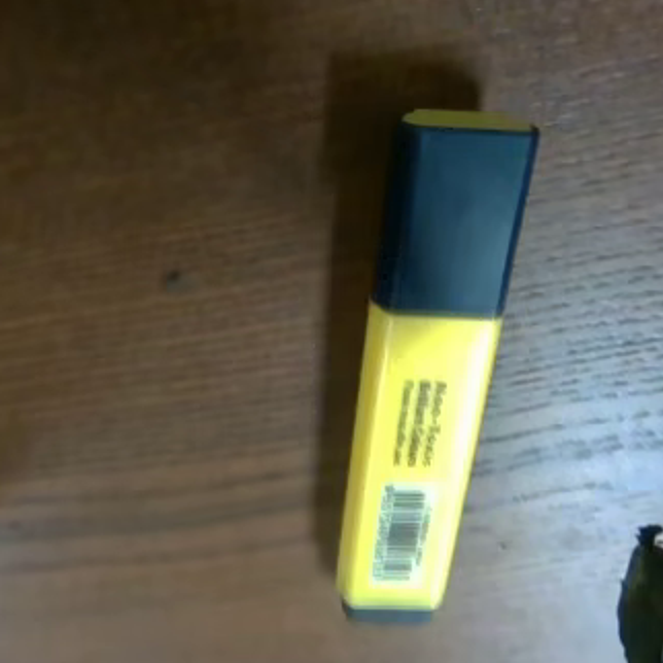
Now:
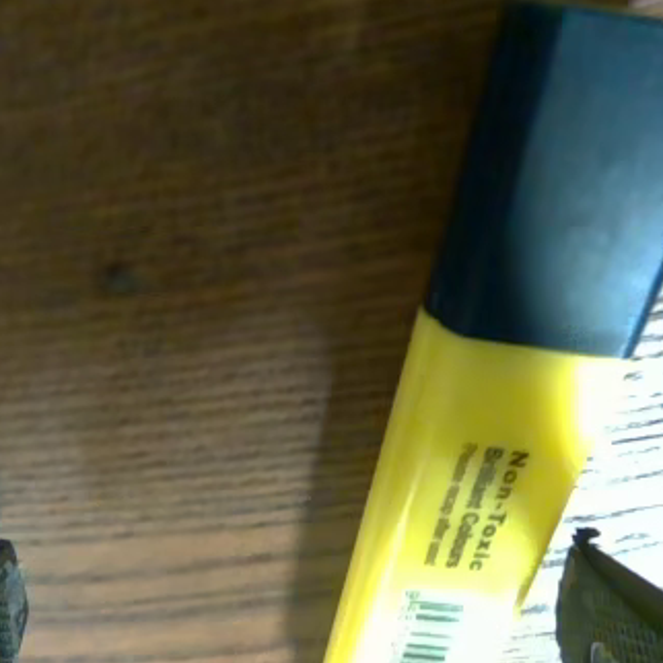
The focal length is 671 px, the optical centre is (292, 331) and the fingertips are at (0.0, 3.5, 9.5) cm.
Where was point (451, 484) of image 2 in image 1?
[401, 409]
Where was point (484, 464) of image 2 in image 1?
[420, 394]
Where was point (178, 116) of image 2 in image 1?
[215, 177]
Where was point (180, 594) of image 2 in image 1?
[216, 504]
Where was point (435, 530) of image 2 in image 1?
[396, 441]
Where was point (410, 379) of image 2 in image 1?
[369, 344]
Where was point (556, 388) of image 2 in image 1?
[457, 341]
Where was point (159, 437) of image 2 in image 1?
[201, 389]
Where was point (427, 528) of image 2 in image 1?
[391, 441]
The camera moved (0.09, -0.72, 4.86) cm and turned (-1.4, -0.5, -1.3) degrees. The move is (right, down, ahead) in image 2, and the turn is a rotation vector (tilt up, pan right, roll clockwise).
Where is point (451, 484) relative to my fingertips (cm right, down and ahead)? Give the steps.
Same point in image 1: (401, 409)
Lens distortion: small
With the camera's turn undone = (401, 409) rotated by (1.4, 0.5, 1.3) degrees = (405, 395)
Parallax in y = 395 − 484 = -89 px
Pixels from centre = 395 − 331 = 64 px
Depth = (focal length × move down − pixels from centre × move ahead) / parallax = (671 × (-0.72) − 64 × 4.86) / (-89) = (-483.12 − 311.04) / (-89) = -794.16 / (-89) = 8.9 cm
Right of the camera = (x − centre x) × depth / focal length = (451 − 292) × 8.9 / 671 = 2.1 cm
Down from the camera = (y − centre y) × depth / focal length = (484 − 331) × 8.9 / 671 = 2.0 cm
From the fingertips = (right, down, depth) − fingertips = (2.1, 2.0, 8.9) − (0.0, 3.5, 9.5) = (2.1, -1.5, -0.6) cm
Would the fingertips close on that exact spot? maybe
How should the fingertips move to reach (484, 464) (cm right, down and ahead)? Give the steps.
Same point in image 1: (420, 394)
Lens distortion: small
With the camera's turn undone = (420, 394) rotated by (1.4, 0.5, 1.3) degrees = (425, 381)
Parallax in y = 381 − 464 = -83 px
Pixels from centre = 381 − 331 = 50 px
Depth = (focal length × move down − pixels from centre × move ahead) / parallax = (671 × (-0.72) − 50 × 4.86) / (-83) = (-483.12 − 243) / (-83) = -726.12 / (-83) = 8.7 cm
Right of the camera = (x − centre x) × depth / focal length = (484 − 292) × 8.7 / 671 = 2.5 cm
Down from the camera = (y − centre y) × depth / focal length = (464 − 331) × 8.7 / 671 = 1.7 cm
From the fingertips = (right, down, depth) − fingertips = (2.5, 1.7, 8.7) − (0.0, 3.5, 9.5) = (2.5, -1.8, -0.8) cm
Would the fingertips close on that exact spot? no
